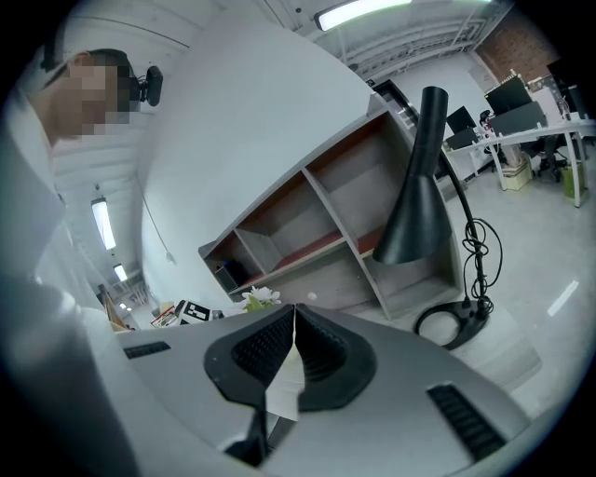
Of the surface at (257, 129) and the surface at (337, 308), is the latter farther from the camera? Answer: yes
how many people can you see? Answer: just one
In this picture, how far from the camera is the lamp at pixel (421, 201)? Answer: The camera is separated from the lamp at pixel (421, 201) by 172 mm.
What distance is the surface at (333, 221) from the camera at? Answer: From the viewpoint of this photo, the surface at (333, 221) is 484 mm away.
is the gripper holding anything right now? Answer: no, nothing that i can see
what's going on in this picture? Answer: a wide fisheye view from a gripper in a bright office, with a person in white on the left, an empty shelf unit in the middle, a black lamp, and desks with monitors in the back.
